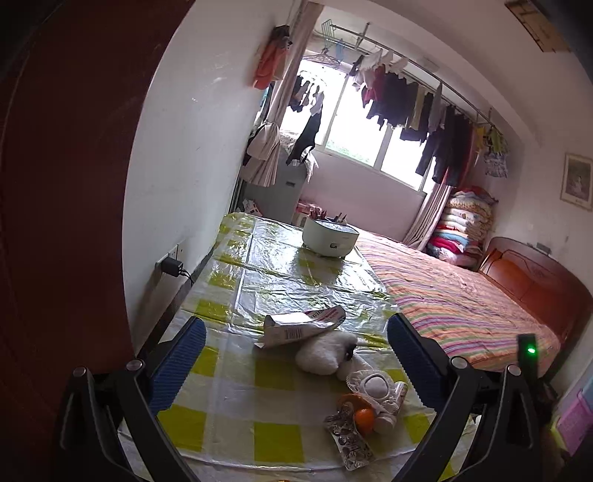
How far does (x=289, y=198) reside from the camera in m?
2.213

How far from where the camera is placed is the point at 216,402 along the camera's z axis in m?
0.216

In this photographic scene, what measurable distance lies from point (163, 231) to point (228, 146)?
0.658 meters

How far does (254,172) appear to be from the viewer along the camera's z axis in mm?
1746

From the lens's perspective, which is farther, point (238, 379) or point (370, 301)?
point (370, 301)

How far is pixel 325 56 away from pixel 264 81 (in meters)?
1.150

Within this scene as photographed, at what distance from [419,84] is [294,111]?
4.863ft

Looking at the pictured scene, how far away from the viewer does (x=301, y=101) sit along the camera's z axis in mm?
1588

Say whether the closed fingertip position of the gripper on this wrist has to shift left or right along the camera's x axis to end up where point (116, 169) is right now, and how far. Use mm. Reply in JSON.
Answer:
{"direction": "left", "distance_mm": 144}

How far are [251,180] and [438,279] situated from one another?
5.093 feet

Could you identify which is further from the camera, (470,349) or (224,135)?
(224,135)

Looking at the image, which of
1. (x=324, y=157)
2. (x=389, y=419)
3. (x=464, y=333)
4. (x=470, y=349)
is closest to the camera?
(x=389, y=419)

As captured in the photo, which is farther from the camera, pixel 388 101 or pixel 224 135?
pixel 388 101

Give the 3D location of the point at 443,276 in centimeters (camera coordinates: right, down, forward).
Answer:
(92.1, 15.4, 120.3)

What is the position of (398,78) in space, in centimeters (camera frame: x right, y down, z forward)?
(109.0, -184.5, 171.9)

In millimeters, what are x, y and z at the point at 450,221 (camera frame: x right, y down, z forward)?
(2033, -403, 2479)

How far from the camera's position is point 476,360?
0.433m

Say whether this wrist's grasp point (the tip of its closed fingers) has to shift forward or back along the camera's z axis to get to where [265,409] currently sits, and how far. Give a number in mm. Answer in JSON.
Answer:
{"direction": "forward", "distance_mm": 101}

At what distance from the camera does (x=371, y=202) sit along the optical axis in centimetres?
283.4

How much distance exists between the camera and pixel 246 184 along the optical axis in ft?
6.908

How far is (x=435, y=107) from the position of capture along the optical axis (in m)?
1.674

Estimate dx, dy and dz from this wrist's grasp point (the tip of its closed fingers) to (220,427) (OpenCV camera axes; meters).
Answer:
(-0.084, 0.160, 0.056)

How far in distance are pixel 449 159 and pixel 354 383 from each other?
2.811m

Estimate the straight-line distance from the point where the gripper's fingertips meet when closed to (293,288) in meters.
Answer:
0.425

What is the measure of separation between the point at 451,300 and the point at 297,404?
34.90 inches

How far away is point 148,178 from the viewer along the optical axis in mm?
434

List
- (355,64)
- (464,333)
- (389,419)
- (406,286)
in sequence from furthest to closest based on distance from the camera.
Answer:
(355,64), (406,286), (464,333), (389,419)
